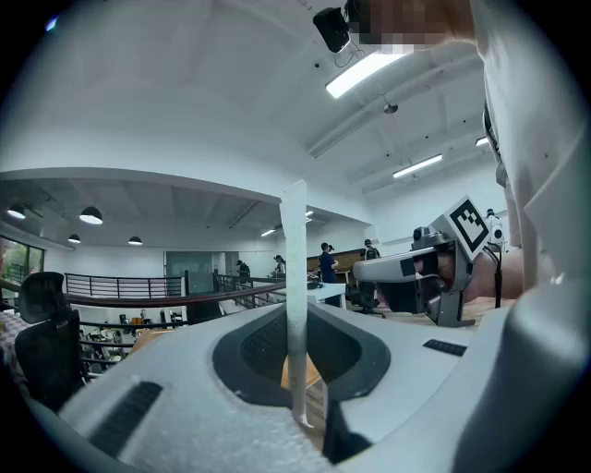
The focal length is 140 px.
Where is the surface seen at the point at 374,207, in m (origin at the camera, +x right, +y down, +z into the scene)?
(2.793, -1.007, 4.545)

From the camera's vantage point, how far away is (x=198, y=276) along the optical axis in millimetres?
5939

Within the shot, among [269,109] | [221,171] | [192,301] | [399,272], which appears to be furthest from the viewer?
[269,109]

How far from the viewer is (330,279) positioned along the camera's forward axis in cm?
300.6

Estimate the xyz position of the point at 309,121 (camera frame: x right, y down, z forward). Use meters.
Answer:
(0.265, -2.210, 2.248)

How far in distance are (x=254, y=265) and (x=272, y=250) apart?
1.269 metres

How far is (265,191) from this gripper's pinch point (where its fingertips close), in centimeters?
192.7

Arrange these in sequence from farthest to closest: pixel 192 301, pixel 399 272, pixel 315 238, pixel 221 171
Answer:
pixel 315 238
pixel 221 171
pixel 192 301
pixel 399 272

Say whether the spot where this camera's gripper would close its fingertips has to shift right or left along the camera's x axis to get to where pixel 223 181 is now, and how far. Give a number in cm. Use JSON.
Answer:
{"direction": "left", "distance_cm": 86.6}

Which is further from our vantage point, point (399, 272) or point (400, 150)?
point (400, 150)

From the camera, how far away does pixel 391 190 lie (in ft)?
13.416

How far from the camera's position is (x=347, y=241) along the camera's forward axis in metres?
5.412

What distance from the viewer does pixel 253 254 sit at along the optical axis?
22.516ft

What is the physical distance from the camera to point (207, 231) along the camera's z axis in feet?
20.156

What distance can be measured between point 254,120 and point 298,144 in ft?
3.426

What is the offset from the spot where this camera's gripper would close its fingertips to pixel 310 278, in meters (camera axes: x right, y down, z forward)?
(0.278, 0.787, 2.533)

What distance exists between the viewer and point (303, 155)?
2697 millimetres

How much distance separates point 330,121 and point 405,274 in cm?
316.5

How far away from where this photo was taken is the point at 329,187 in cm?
308.6

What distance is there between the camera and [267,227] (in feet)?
22.329

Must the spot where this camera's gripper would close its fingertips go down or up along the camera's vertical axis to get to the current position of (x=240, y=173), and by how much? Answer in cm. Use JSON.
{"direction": "up", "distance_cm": 87.6}

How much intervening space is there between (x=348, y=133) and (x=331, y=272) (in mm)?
2958

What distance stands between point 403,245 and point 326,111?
14.514 ft

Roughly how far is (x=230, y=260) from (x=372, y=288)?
19.342ft

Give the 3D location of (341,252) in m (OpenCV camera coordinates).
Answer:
(1.868, 0.710, 5.594)

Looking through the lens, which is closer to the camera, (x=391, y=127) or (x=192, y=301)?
(x=192, y=301)

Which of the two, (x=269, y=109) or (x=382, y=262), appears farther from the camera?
(x=269, y=109)
